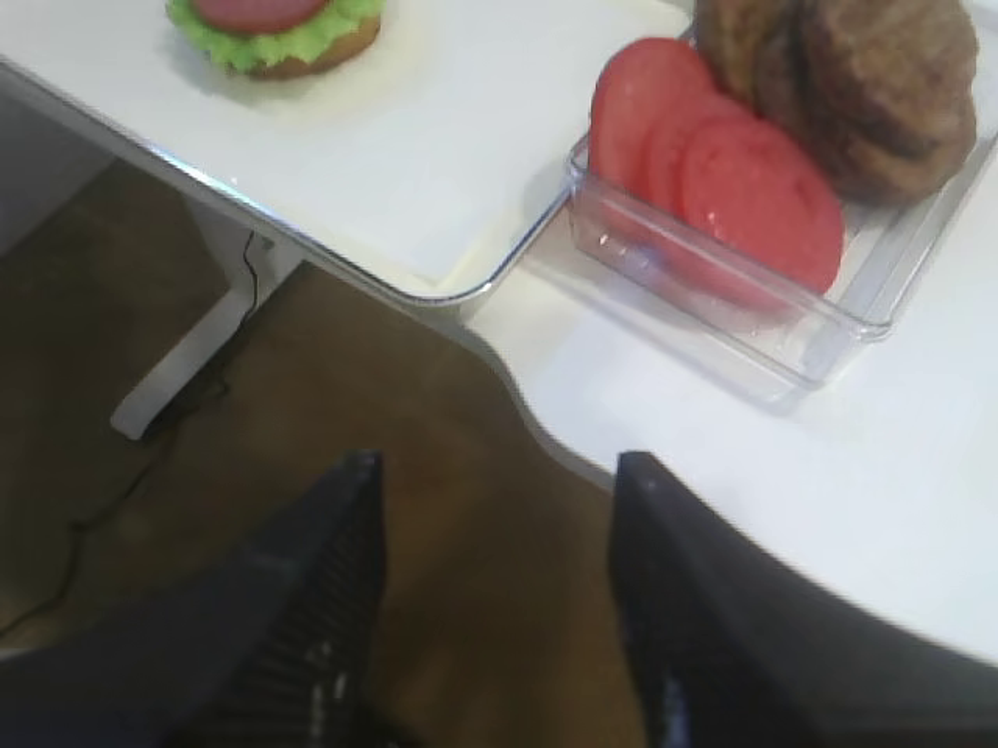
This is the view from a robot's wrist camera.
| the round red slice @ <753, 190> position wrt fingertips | right: 10.0 cm / up: 1.6 cm / forward: 19.8 cm |
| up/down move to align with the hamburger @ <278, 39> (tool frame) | up: 7.1 cm |
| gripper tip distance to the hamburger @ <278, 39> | 31.4 cm |
